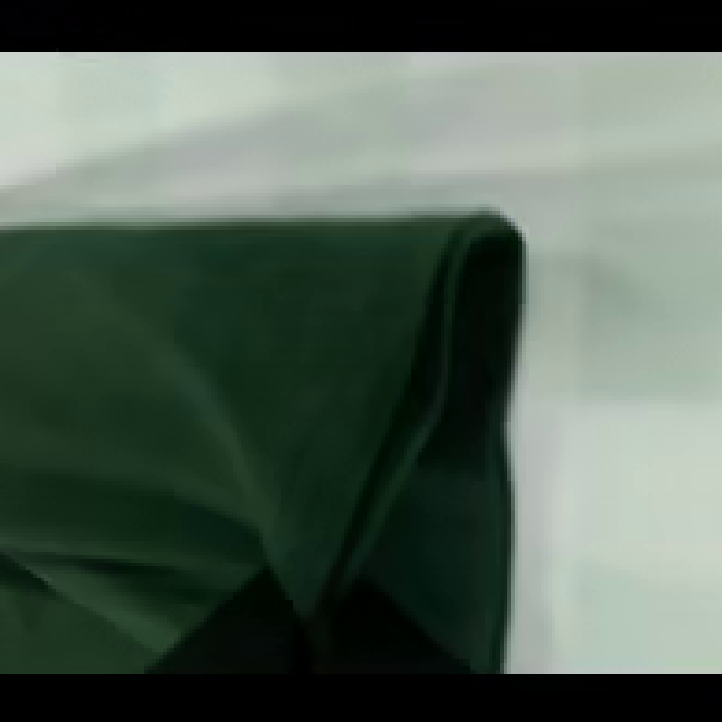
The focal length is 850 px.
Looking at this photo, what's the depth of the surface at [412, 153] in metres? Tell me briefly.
It's 0.21 m away.
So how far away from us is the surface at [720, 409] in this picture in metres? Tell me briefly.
Roughly 0.19 m.
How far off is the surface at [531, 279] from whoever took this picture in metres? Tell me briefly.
Close to 0.20 m.
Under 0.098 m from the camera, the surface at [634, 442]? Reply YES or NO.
NO
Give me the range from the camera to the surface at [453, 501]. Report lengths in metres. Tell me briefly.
The surface at [453, 501] sits about 0.21 m away.
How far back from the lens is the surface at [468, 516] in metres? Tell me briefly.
Estimated at 0.21 m.
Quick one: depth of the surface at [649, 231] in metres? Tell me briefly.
Roughly 0.19 m.
